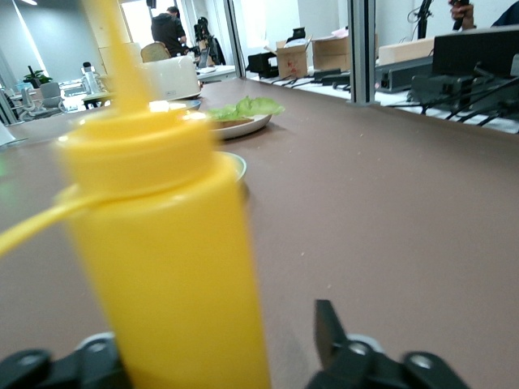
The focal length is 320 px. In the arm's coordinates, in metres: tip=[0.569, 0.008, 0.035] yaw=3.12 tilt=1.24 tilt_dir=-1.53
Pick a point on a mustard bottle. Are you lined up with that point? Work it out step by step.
Mustard bottle: at (152, 206)
Going straight down, the gripper lands at: (254, 360)
Offset right in the picture: about 0.007 m (measured parallel to the ground, though from here the point appears left of the landing spot)
Offset up in the picture: about -0.071 m (measured parallel to the ground, though from here the point appears above the landing spot)
Picture right, in the arm's axes = (cos(yaw), sin(yaw)) = (cos(3.12), sin(3.12)) = (-1.000, 0.022)
Picture up, in the arm's axes = (-sin(yaw), cos(yaw)) = (-0.022, -1.000)
Move = offset right * picture right + offset up * picture up = 0.007 * (-1.000, 0.022) + (-0.071) * (-0.022, -1.000) = (-0.005, 0.071) m
Target = tip + move = (0.569, 0.008) + (-0.005, 0.071) = (0.564, 0.079) m
Distance to move = sqrt((-0.005)^2 + 0.071^2) = 0.071 m
Lined up (within 0.02 m)? 0.071 >= 0.02, so no
